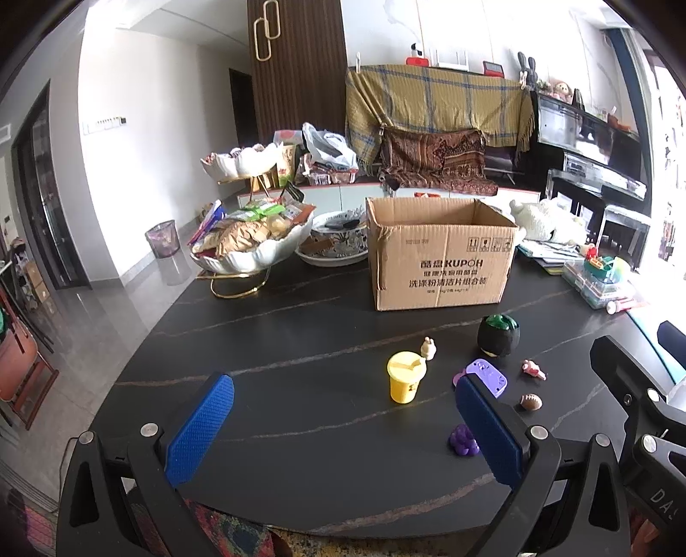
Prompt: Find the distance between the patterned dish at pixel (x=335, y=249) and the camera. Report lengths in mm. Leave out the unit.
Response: 571

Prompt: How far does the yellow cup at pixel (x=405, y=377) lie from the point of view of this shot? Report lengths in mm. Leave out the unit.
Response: 264

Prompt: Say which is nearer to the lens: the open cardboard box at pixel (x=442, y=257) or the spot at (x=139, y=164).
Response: open cardboard box at pixel (x=442, y=257)

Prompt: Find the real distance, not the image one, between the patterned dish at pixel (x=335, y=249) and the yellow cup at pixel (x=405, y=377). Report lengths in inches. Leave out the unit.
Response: 14.6

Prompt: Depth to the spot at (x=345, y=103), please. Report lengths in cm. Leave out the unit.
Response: 141.4

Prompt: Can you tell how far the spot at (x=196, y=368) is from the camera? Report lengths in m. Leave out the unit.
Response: 0.361

